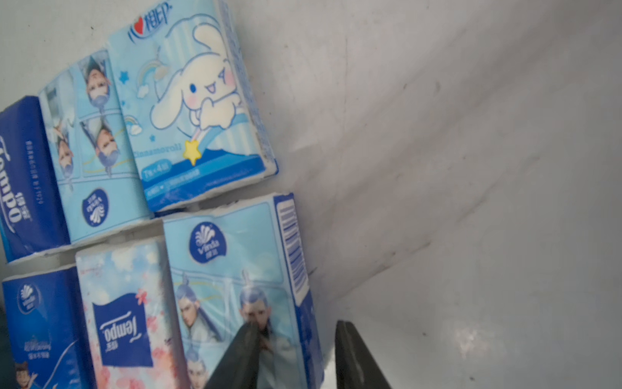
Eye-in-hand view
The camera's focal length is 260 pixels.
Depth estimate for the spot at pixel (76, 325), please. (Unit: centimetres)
11.9

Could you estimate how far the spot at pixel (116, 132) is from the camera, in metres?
0.104

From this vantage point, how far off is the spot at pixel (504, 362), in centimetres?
9.5

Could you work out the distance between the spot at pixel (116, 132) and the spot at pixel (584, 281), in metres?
0.179

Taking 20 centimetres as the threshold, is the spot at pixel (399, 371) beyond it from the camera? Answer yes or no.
no

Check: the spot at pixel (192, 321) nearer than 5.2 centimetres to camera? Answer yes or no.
no

